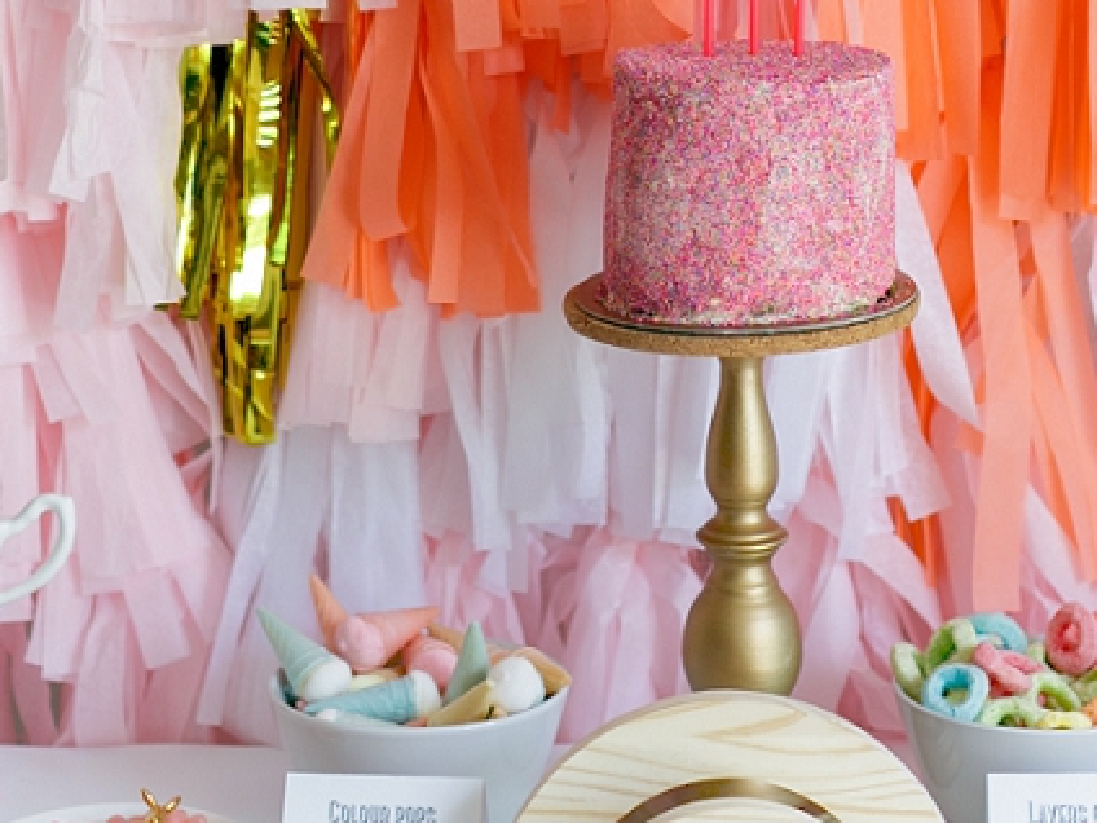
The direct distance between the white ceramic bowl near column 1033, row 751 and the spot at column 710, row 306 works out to 0.27 m.
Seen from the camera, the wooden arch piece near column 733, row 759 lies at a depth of 1.89 m.
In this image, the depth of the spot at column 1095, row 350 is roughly 2.15 m.
